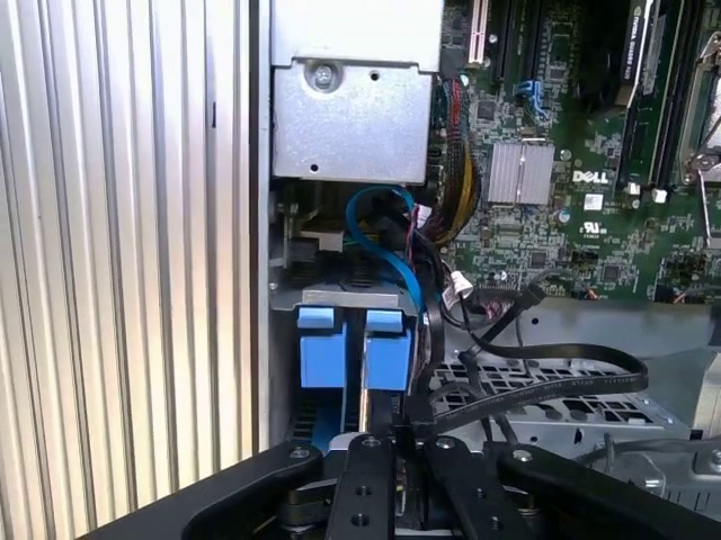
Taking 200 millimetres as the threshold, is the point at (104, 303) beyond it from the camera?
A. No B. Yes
B.
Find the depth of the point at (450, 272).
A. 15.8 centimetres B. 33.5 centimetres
B.
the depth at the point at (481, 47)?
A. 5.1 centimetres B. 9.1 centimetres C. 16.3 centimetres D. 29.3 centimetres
D.
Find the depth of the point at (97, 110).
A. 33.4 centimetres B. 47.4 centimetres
A.
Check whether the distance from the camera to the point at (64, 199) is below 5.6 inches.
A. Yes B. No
B.
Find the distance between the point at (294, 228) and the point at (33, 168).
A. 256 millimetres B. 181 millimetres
A.
